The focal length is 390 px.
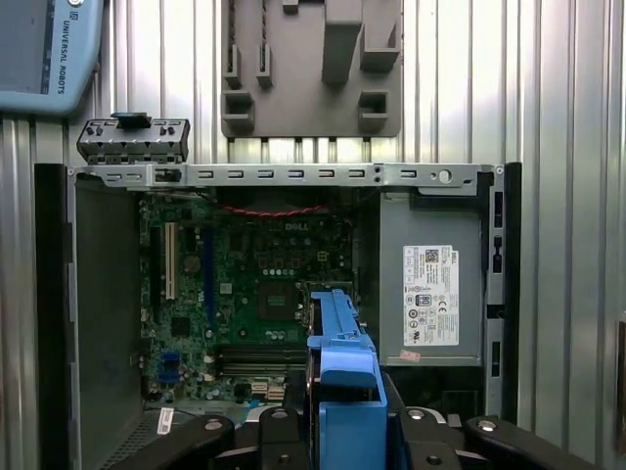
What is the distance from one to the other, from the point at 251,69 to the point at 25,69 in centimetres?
24.7

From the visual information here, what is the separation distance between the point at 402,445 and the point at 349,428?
22mm

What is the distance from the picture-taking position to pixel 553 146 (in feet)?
1.479

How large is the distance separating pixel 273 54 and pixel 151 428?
0.439m

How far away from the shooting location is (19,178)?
0.456m

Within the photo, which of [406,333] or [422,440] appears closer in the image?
[422,440]

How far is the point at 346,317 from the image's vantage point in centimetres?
18.2

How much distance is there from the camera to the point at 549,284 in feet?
1.492

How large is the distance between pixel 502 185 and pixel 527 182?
20.4 centimetres

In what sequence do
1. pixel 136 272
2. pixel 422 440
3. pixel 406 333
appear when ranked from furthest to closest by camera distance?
pixel 136 272
pixel 406 333
pixel 422 440

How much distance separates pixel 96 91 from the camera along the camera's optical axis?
45.5cm

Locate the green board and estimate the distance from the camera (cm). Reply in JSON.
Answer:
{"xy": [265, 274], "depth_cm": 43.7}

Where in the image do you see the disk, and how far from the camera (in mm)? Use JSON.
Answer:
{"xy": [341, 363], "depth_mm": 125}

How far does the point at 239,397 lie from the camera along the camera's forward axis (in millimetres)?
440

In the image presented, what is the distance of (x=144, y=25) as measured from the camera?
451 mm

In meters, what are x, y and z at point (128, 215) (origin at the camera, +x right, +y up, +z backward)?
(-0.202, 0.027, -0.422)

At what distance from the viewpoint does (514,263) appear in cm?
28.3

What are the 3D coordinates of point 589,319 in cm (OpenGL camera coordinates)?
(32.9, -9.4, -45.5)

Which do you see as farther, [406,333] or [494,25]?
[494,25]

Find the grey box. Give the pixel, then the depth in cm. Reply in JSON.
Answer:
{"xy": [430, 295], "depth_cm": 29.7}
